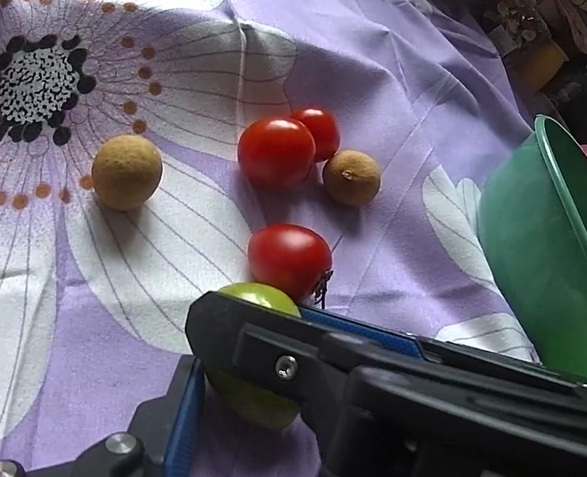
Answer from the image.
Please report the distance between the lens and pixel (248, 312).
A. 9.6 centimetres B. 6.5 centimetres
A.
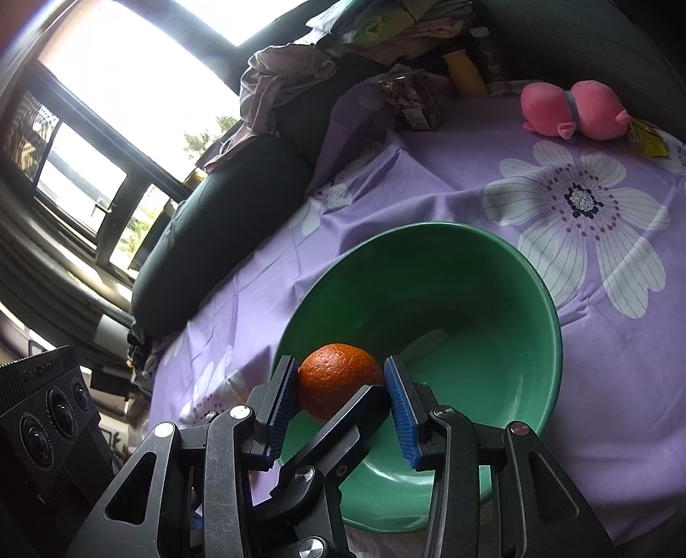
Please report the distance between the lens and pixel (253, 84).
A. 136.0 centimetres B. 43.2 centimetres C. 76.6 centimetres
B.
